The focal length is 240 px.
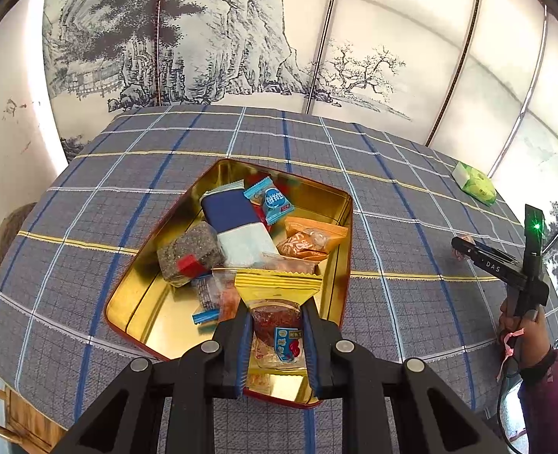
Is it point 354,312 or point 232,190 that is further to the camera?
point 232,190

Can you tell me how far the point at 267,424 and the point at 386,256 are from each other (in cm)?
23.9

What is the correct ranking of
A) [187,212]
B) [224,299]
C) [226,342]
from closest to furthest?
[226,342] < [224,299] < [187,212]

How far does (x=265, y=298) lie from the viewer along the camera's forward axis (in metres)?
0.10

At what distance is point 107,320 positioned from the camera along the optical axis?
0.424 feet

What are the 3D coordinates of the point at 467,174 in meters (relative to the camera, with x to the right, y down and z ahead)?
(0.501, -0.149, 0.472)

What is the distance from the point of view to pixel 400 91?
63.4 cm

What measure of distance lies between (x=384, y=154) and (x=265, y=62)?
440 millimetres

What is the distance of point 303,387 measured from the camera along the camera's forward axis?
16.4 centimetres

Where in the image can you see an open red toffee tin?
[341, 249]

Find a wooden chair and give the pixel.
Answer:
(32, 422)

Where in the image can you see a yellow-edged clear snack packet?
[278, 288]

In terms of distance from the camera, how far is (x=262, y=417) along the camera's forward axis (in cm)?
14.3

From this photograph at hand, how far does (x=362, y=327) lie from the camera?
21.1 centimetres

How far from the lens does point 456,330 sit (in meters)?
0.21

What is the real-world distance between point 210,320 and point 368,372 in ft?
0.56

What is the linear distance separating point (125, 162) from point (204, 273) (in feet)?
0.97

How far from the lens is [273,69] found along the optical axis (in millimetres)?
604

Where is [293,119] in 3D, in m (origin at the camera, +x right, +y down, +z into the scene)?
(0.035, -0.272, 0.555)

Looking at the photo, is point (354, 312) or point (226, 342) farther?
point (354, 312)
